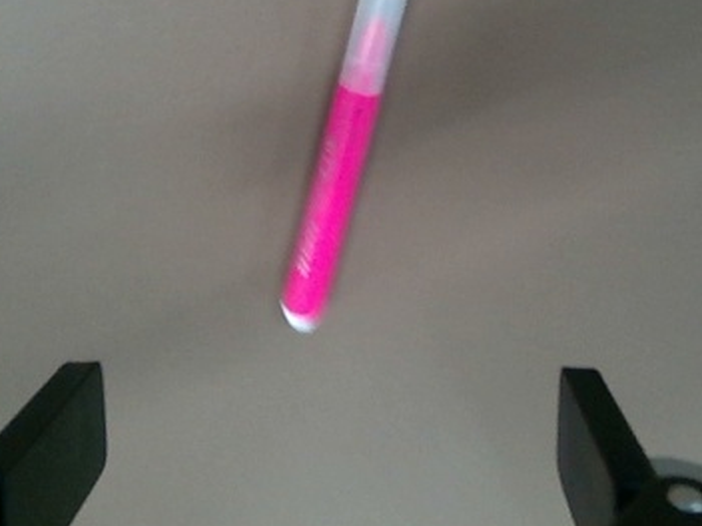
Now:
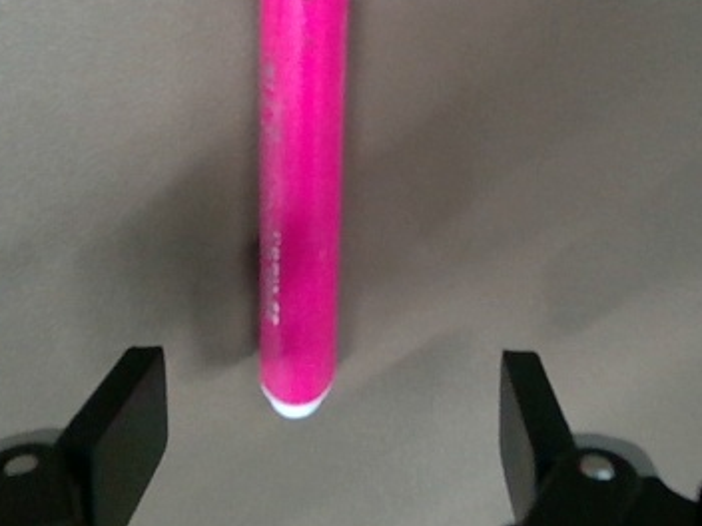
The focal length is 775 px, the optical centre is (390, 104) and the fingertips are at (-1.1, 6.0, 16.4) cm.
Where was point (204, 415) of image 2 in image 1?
[237, 312]
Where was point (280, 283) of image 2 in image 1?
[309, 252]
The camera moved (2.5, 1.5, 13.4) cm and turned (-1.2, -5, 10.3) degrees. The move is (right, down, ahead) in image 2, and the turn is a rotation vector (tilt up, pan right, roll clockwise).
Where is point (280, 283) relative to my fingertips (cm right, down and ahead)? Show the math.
In image 1: (309, 252)
Lens distortion: small
Corrected for the turn = (309, 252) rotated by (1.2, 5, -10.3) degrees = (403, 241)
Shift in x = 403 - 280 = 123 px
Pixels from centre = 403 - 390 = 13 px
Depth = (focal length * move right - pixels from centre * move ahead) / shift = (775 * 2.5 - 13 * 13.4) / 123 = (1937.5 - 174.2) / 123 = 1763.3 / 123 = 14.3 cm
Right of the camera = (x - centre x) * depth / focal length = (280 - 390) * 14.3 / 775 = -2.0 cm
Down from the camera = (y - centre y) * depth / focal length = (283 - 104) * 14.3 / 775 = 3.3 cm
Offset = (right, down, depth) - fingertips = (-2.0, 3.3, 14.3) - (-1.1, 6.0, 16.4) = (-0.9, -2.7, -2.1) cm
Between the fingers? no
